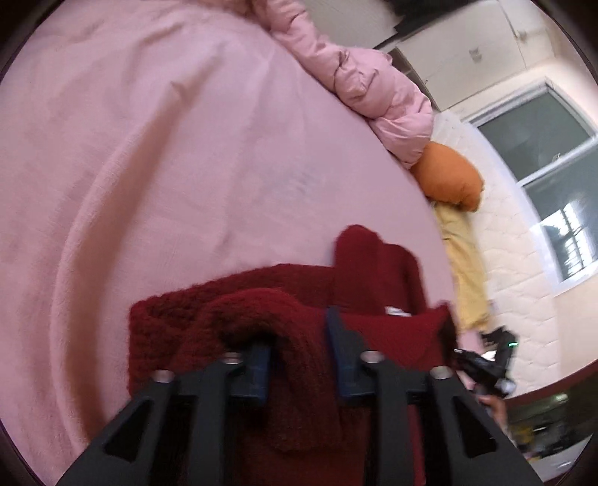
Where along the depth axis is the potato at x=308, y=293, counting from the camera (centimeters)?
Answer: no potato visible
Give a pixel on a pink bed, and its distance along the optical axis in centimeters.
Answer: x=168, y=157, 13.1 centimetres
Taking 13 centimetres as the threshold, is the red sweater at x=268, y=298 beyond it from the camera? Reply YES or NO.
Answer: NO
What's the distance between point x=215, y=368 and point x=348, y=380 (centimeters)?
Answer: 4.6 centimetres
